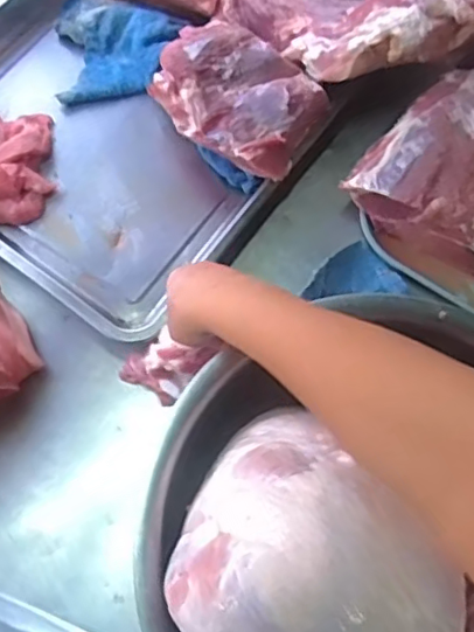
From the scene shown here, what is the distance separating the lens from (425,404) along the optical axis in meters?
0.361

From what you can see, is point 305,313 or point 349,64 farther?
point 349,64

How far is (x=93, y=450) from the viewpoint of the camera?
645mm

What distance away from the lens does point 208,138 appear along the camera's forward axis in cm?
67.9

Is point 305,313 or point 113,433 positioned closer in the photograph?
point 305,313

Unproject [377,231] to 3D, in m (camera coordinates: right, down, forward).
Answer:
(0.148, -0.090, 0.718)

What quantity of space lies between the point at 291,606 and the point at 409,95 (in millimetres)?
596

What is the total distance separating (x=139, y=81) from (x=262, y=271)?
0.855 ft

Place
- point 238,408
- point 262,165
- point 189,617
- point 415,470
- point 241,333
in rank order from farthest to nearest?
1. point 262,165
2. point 238,408
3. point 241,333
4. point 189,617
5. point 415,470

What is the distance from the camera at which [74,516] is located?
62.4 cm

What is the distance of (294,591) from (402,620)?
0.244ft

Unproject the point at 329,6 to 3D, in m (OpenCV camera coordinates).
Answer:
(0.098, -0.327, 0.704)

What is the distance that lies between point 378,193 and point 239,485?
0.325 metres

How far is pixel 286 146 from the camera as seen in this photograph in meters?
0.673

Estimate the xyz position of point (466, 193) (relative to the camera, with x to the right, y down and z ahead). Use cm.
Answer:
(22.1, -11.9, 65.7)

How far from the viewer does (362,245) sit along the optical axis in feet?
2.321

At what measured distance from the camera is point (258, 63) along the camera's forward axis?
0.679 metres

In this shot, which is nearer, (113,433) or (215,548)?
(215,548)

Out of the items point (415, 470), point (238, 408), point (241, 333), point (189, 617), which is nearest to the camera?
point (415, 470)

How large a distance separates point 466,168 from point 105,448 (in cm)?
43.8

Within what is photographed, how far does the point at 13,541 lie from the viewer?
0.616 metres

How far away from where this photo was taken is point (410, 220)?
2.204 feet

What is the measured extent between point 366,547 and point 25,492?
1.106ft
